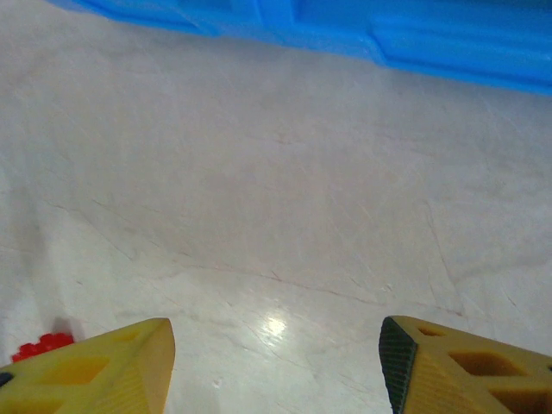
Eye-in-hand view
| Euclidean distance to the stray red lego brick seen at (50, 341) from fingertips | 0.264 meters |
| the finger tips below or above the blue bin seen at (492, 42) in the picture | below |
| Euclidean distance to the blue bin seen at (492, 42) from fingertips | 0.109 meters |
